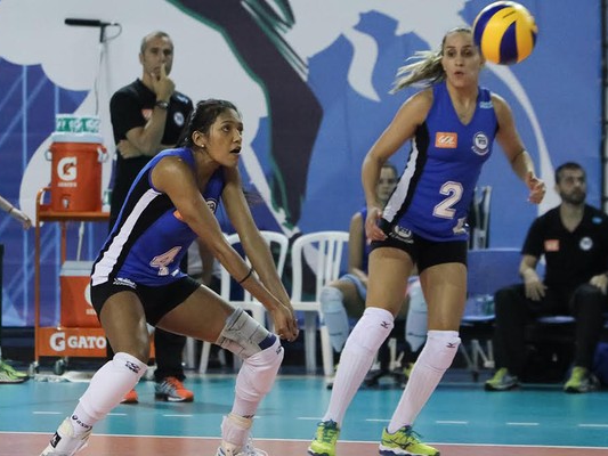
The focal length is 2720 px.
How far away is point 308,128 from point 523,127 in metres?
1.68

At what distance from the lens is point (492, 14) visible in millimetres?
11680

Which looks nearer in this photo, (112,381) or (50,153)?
(112,381)

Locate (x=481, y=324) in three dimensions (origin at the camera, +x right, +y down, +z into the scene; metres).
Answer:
(1.22, 0.66, 18.72)

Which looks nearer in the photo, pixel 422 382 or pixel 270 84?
pixel 422 382

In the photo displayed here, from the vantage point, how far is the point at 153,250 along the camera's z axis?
10320 mm

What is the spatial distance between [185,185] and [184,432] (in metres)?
2.98

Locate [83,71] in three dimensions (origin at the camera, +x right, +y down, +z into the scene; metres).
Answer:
(-1.73, -1.23, 21.34)

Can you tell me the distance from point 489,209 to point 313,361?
1766 mm

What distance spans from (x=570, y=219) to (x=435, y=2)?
2.98 meters

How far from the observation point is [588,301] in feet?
58.1

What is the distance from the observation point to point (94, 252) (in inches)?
844

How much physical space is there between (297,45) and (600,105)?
2445 mm

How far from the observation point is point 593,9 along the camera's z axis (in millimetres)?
20407

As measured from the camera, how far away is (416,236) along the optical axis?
37.2ft

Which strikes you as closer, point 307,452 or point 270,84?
point 307,452

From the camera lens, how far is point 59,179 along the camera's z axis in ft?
62.9

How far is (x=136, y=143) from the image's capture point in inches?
618

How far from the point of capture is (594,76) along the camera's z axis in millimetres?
20391

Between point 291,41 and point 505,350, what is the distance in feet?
13.4

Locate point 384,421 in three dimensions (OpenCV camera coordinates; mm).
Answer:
(418, 998, 14039)
